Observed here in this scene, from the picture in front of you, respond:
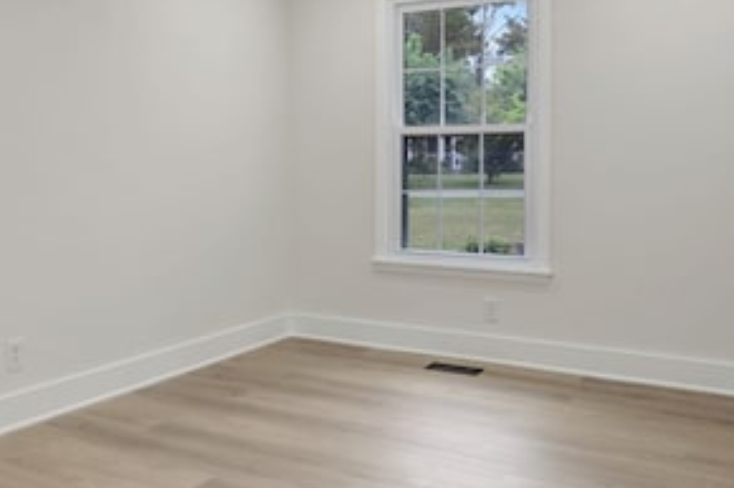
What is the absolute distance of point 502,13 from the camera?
442 centimetres

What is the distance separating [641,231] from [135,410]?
278 centimetres

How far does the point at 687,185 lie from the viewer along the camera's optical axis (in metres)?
3.99

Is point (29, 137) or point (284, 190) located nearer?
point (29, 137)

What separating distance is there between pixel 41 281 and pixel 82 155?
2.09 feet

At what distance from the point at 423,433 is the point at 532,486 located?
0.63 meters

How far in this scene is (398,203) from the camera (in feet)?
15.9

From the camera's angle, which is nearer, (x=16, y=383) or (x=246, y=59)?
(x=16, y=383)

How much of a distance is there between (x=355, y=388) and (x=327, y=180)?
5.14ft

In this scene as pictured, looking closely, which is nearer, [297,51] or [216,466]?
[216,466]

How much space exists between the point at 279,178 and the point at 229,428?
2092mm

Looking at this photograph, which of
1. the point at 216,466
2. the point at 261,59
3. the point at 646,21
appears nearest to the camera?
the point at 216,466

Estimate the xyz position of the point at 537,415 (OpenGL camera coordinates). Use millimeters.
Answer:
(772, -772, -3580)

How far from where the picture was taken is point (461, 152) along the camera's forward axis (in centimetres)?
465

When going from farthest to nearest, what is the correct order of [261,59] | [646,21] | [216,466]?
1. [261,59]
2. [646,21]
3. [216,466]

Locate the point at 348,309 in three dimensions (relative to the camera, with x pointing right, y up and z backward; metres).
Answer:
(-0.14, -0.42, -5.02)

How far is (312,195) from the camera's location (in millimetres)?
5072

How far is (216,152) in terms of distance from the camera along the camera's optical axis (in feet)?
14.7

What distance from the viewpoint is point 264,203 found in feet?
16.1

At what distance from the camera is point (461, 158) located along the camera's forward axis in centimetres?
465

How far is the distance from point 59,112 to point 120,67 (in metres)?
0.47

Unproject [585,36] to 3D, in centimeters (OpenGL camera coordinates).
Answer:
(121, 117, -413)

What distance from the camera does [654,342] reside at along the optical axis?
13.6 feet
